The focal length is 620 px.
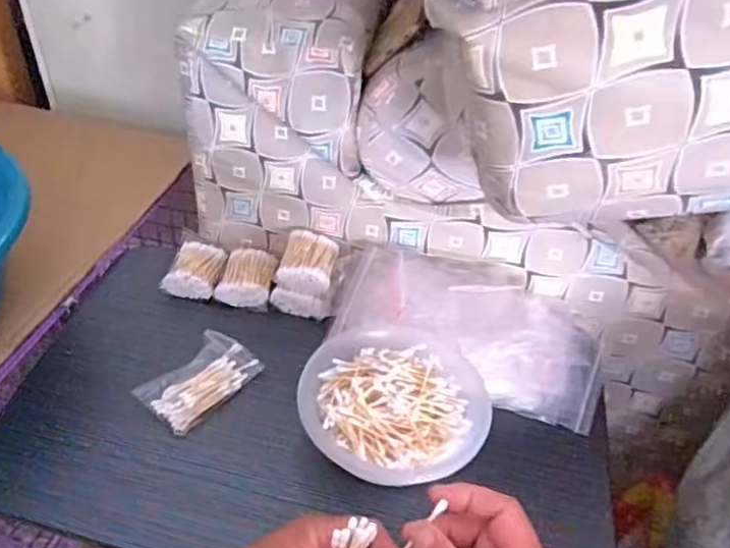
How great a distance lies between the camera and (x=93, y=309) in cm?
68.9

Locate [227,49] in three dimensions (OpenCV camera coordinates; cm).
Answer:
(-13.2, -20.9, 59.1)

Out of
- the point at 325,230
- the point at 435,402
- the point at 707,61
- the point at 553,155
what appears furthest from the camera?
the point at 325,230

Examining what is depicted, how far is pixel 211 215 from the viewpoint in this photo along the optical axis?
28.62 inches

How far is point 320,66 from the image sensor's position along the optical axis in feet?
1.967

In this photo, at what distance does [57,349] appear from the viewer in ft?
2.163

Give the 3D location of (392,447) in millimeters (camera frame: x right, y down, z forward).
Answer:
(21, 152, 541)

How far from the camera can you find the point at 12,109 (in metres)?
1.066

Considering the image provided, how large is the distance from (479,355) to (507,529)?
288 mm

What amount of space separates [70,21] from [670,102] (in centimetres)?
79.6

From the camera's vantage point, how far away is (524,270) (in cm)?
71.7

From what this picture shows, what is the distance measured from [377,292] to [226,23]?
30.3 centimetres

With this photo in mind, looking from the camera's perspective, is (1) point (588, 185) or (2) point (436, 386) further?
(2) point (436, 386)

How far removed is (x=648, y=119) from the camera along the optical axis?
0.450 m

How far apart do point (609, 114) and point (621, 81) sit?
0.022 metres

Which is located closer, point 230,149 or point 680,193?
point 680,193

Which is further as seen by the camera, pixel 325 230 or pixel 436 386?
pixel 325 230

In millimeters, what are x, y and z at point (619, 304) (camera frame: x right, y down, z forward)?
(272, 36, 734)

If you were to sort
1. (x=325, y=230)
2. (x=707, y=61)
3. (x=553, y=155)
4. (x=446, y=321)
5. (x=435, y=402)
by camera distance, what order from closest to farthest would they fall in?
(x=707, y=61) → (x=553, y=155) → (x=435, y=402) → (x=446, y=321) → (x=325, y=230)

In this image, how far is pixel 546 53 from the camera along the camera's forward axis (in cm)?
43.3

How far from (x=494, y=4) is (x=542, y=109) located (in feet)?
0.252

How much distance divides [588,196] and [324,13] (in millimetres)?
294

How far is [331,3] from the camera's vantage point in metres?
0.617
